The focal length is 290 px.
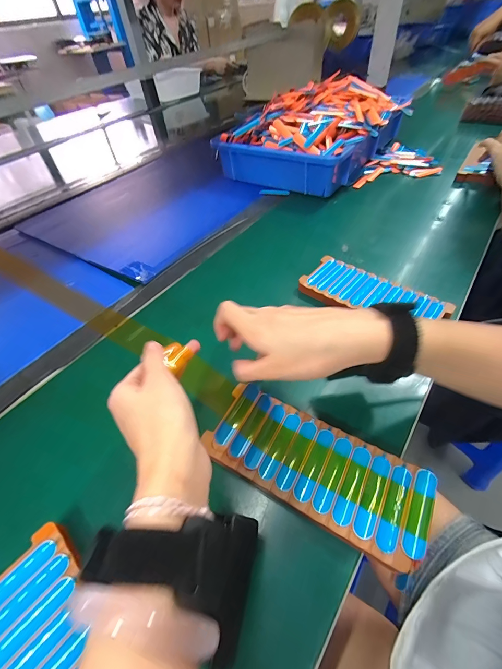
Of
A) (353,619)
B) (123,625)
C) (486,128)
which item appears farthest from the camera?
(486,128)

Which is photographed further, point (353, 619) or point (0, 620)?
point (353, 619)

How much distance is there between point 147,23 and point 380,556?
244.9 cm

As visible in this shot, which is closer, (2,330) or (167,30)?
(2,330)

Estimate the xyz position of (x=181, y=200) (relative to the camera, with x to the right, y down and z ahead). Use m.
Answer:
(-0.145, -0.281, 0.613)

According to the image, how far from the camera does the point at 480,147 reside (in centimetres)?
55.5

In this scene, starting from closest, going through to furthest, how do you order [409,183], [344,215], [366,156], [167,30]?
[344,215] < [409,183] < [366,156] < [167,30]

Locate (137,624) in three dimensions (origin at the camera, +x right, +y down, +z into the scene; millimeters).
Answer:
(-44, 111, 113)

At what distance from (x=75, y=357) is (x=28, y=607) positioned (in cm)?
23.0

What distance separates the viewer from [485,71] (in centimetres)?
107.2

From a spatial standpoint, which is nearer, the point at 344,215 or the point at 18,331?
the point at 18,331

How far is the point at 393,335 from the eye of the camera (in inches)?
7.40

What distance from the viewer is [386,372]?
0.197 m

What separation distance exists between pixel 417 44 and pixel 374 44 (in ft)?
6.452

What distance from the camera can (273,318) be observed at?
0.219 metres

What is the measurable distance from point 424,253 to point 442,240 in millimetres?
46

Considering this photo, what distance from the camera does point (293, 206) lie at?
0.565m

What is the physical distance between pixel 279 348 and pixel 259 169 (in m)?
0.527

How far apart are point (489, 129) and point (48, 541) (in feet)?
4.228

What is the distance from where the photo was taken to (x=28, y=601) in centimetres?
20.0

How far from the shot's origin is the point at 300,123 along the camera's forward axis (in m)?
0.559

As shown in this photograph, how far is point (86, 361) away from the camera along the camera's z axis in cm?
35.3

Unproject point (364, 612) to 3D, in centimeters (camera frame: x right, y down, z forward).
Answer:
(13.3, 32.6, 34.5)
